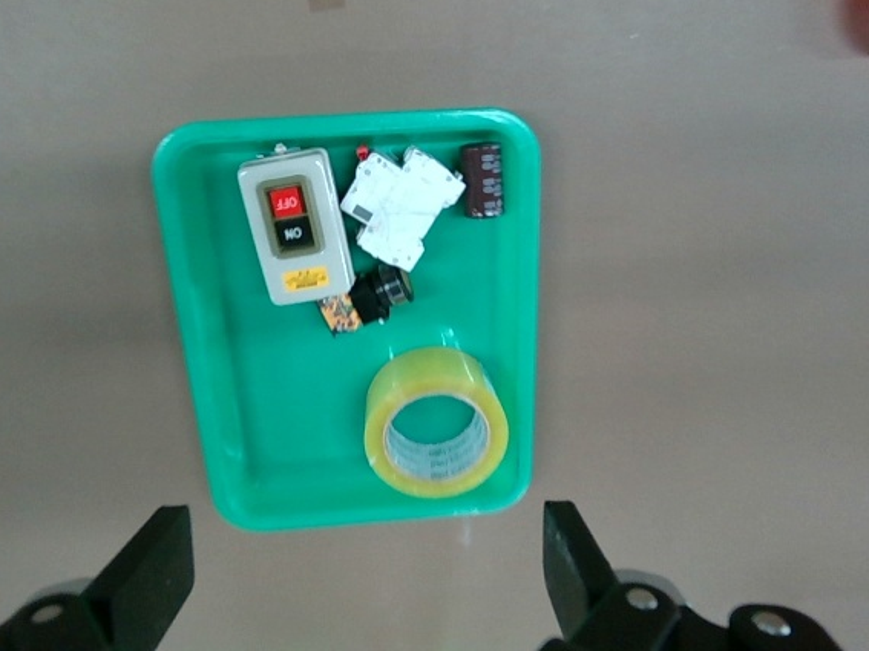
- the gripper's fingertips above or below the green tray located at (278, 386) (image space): below
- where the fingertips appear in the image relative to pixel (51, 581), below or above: above
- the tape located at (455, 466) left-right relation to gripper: right
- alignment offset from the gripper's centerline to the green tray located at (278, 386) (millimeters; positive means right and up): [-96, -45]
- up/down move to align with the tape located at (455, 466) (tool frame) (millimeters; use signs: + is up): -108
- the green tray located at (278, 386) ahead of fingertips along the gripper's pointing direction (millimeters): 317
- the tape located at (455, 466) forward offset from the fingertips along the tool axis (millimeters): 307
